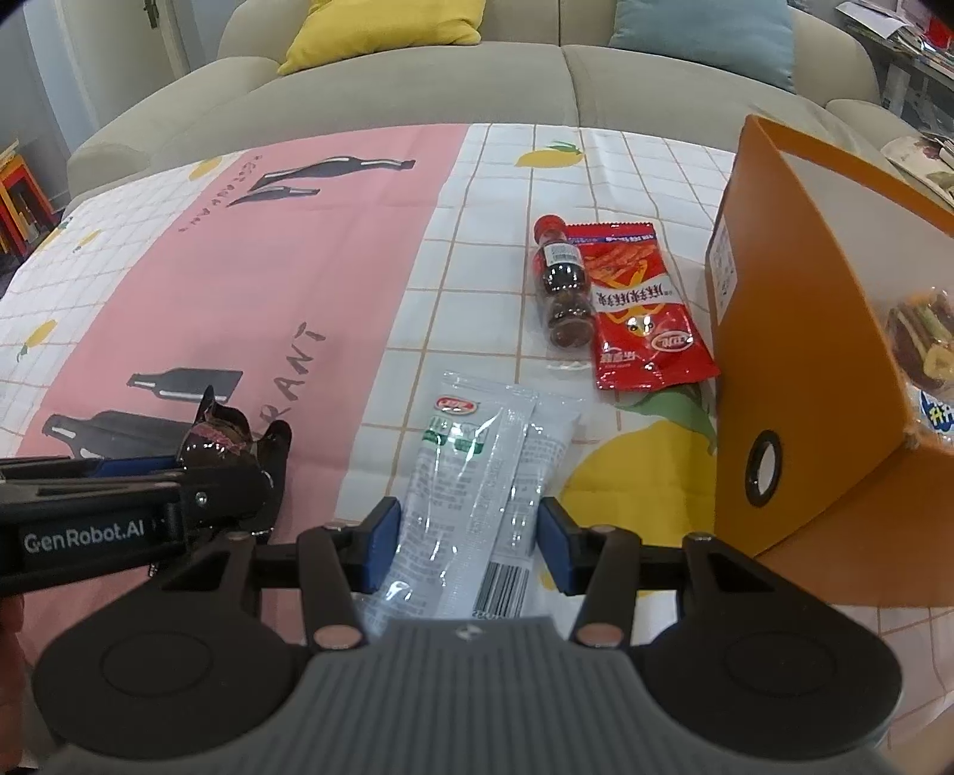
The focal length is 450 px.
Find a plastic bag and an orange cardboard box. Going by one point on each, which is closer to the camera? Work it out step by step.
Plastic bag: at (468, 453), depth ≈ 15.5 cm
Orange cardboard box: at (820, 240), depth ≈ 10.3 cm
Depths: 10.3 < 15.5
Closer: orange cardboard box
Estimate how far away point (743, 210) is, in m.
0.179
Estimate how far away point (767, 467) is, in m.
0.127
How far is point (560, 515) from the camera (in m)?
0.116
